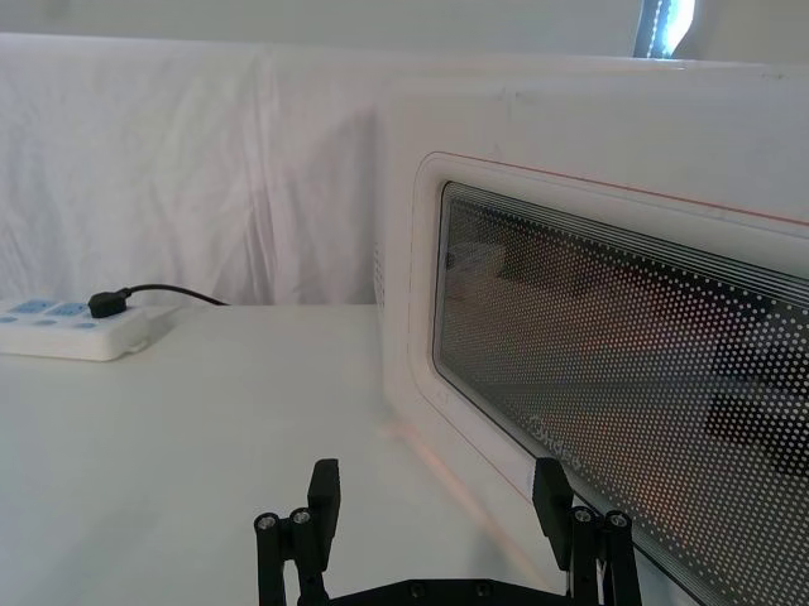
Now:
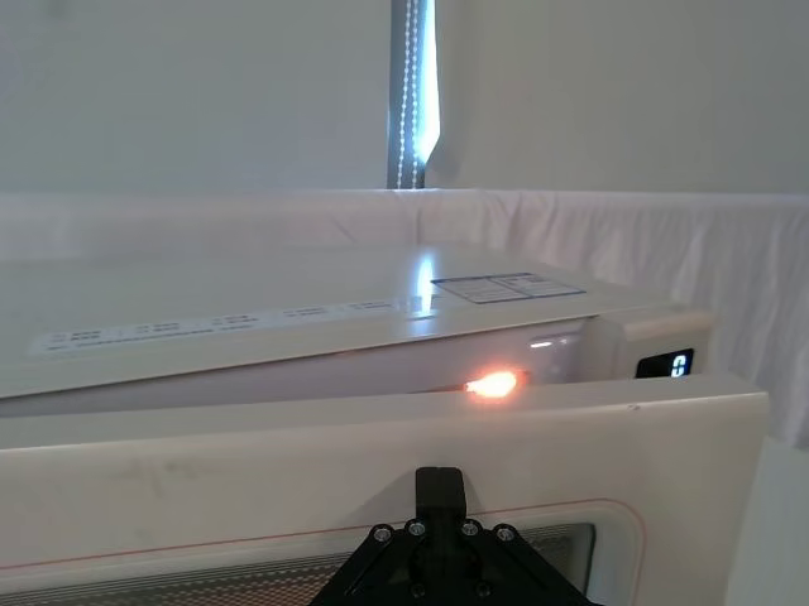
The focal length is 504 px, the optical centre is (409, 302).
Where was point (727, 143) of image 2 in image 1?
out of view
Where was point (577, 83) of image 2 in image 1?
out of view
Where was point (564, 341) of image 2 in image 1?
out of view
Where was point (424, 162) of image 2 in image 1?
[671, 51]
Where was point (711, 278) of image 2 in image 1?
out of view
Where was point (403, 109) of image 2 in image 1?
out of view
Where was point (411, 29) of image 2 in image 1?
out of view
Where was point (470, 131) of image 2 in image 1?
[725, 19]
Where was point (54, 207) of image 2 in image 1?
[407, 57]
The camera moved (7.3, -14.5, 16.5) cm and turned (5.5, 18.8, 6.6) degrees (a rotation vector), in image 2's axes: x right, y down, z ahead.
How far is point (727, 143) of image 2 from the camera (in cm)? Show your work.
In image 1: out of view, so can't triangulate
Depth ~ 100.0 cm
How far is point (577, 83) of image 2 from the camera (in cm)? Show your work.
In image 1: out of view, so can't triangulate
Depth ~ 85.7 cm
